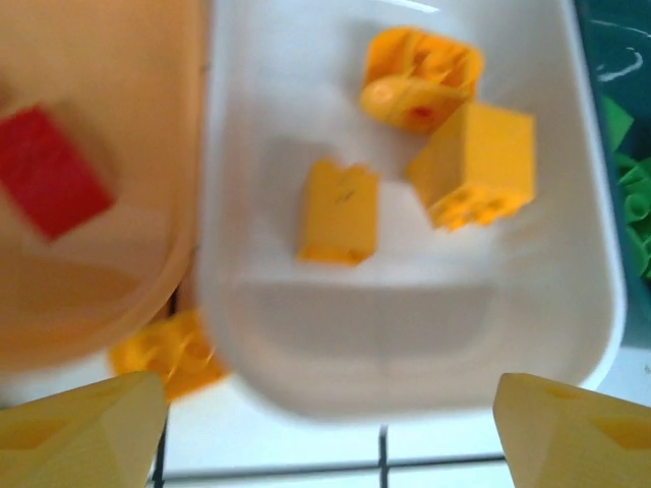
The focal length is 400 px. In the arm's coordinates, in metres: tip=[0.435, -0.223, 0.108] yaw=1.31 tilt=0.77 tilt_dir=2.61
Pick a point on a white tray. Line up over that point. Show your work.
White tray: at (254, 336)
Where the gripper would land: (275, 375)
Offset right in the picture ≈ -0.010 m
Offset up in the picture ≈ 0.018 m
Picture right, in the arm's axes = (cos(yaw), sin(yaw)) = (cos(1.31), sin(1.31)) = (0.258, 0.966)
Picture up, in the arm's axes = (-sin(yaw), cos(yaw)) = (-0.966, 0.258)
Move = offset right × picture right + offset up × picture up = -0.010 × (0.258, 0.966) + 0.018 × (-0.966, 0.258) = (-0.020, -0.005) m
New position = tip + move = (0.435, -0.223) + (-0.020, -0.005) = (0.415, -0.228) m
Length of the move = √((-0.020)² + (-0.005)²) = 0.021 m
Already lined up (within 0.02 m)? 0.021 ≥ 0.02, so no
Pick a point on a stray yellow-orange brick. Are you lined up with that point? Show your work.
Stray yellow-orange brick: at (168, 354)
Where the gripper would land: (275, 375)
Offset right in the picture ≈ -0.046 m
Offset up in the picture ≈ 0.008 m
Picture right, in the arm's axes = (cos(yaw), sin(yaw)) = (cos(1.31), sin(1.31)) = (0.258, 0.966)
Picture up, in the arm's axes = (-sin(yaw), cos(yaw)) = (-0.966, 0.258)
Move = offset right × picture right + offset up × picture up = -0.046 × (0.258, 0.966) + 0.008 × (-0.966, 0.258) = (-0.020, -0.042) m
New position = tip + move = (0.435, -0.223) + (-0.020, -0.042) = (0.415, -0.265) m
Length of the move = √((-0.020)² + (-0.042)²) = 0.047 m
Lined up (within 0.02 m)? 0.047 ≥ 0.02, so no
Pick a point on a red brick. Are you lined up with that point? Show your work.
Red brick: at (51, 173)
Where the gripper would land: (275, 375)
Offset right in the picture ≈ -0.098 m
Offset up in the picture ≈ 0.080 m
Picture right, in the arm's axes = (cos(yaw), sin(yaw)) = (cos(1.31), sin(1.31)) = (0.258, 0.966)
Picture up, in the arm's axes = (-sin(yaw), cos(yaw)) = (-0.966, 0.258)
Move = offset right × picture right + offset up × picture up = -0.098 × (0.258, 0.966) + 0.080 × (-0.966, 0.258) = (-0.103, -0.074) m
New position = tip + move = (0.435, -0.223) + (-0.103, -0.074) = (0.332, -0.297) m
Length of the move = √((-0.103)² + (-0.074)²) = 0.127 m
Lined up (within 0.02 m)? 0.127 ≥ 0.02, so no
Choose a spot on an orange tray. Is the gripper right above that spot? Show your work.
Orange tray: at (122, 102)
Where the gripper would land: (275, 375)
Offset right in the picture ≈ -0.081 m
Offset up in the picture ≈ 0.129 m
Picture right, in the arm's axes = (cos(yaw), sin(yaw)) = (cos(1.31), sin(1.31)) = (0.258, 0.966)
Picture up, in the arm's axes = (-sin(yaw), cos(yaw)) = (-0.966, 0.258)
Move = offset right × picture right + offset up × picture up = -0.081 × (0.258, 0.966) + 0.129 × (-0.966, 0.258) = (-0.146, -0.045) m
New position = tip + move = (0.435, -0.223) + (-0.146, -0.045) = (0.289, -0.268) m
Length of the move = √((-0.146)² + (-0.045)²) = 0.153 m
Lined up (within 0.02 m)? 0.153 ≥ 0.02, so no
